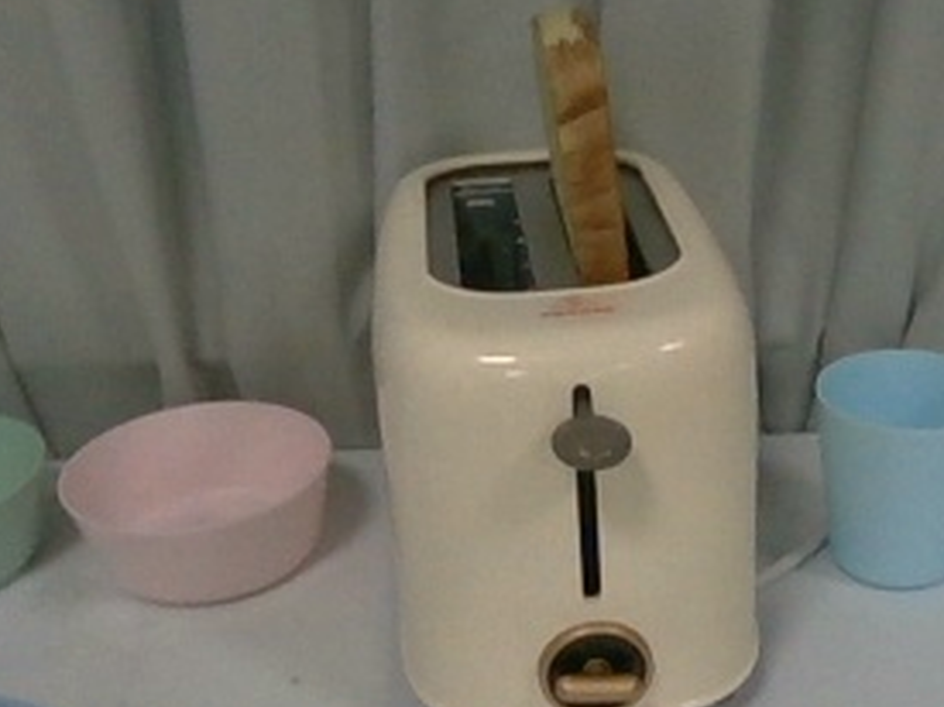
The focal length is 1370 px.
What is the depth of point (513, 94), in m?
0.584
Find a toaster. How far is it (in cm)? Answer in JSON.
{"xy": [564, 420], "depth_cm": 42.7}
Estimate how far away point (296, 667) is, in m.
0.549
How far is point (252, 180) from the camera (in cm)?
59.7
